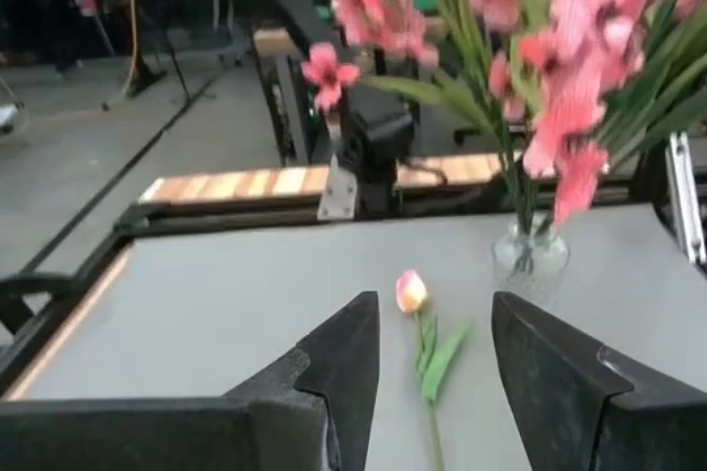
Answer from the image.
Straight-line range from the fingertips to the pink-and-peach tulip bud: 33.2 cm.
